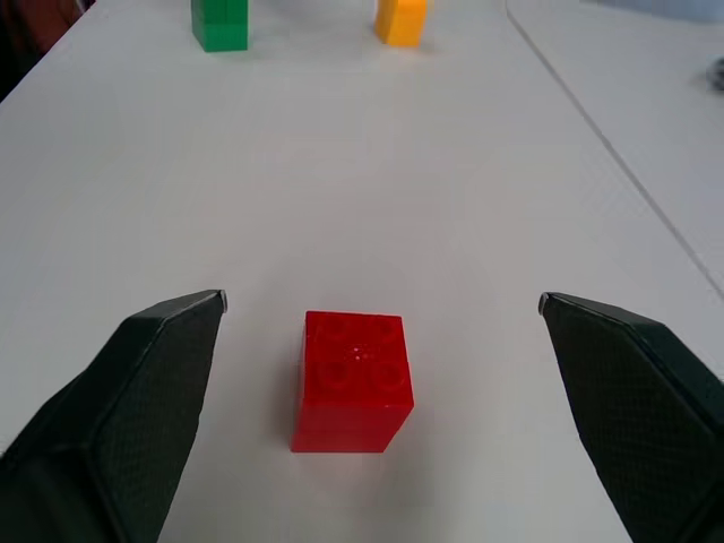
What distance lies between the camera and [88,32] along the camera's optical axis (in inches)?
11.84

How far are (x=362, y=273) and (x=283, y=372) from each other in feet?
0.21

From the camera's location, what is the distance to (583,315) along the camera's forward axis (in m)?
0.09

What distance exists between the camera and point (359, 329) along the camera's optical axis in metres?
0.14

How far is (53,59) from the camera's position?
27.3 centimetres

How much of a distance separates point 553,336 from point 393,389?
0.163 ft

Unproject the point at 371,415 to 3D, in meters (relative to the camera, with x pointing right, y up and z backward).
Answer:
(0.004, -0.042, -0.130)

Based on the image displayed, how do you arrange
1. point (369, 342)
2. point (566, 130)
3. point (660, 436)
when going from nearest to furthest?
point (660, 436) → point (369, 342) → point (566, 130)

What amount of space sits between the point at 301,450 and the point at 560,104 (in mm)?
361

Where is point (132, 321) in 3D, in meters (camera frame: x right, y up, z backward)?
(-0.037, -0.008, -0.073)

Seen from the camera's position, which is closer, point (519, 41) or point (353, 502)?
point (353, 502)

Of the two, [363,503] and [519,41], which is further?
[519,41]

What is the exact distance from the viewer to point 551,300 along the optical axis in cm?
9.7

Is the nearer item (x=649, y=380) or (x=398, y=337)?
(x=649, y=380)

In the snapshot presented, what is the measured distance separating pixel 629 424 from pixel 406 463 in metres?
0.10

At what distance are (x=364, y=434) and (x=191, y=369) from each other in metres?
0.07

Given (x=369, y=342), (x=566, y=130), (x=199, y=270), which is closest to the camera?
(x=369, y=342)

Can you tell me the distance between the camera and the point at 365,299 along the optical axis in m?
0.19

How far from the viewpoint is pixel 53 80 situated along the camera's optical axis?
260 mm

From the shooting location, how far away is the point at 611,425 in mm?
75

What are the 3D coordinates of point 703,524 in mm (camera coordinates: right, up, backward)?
(46, -34, -59)

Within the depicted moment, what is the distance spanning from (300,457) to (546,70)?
42.4 cm

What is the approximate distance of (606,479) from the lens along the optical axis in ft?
0.25
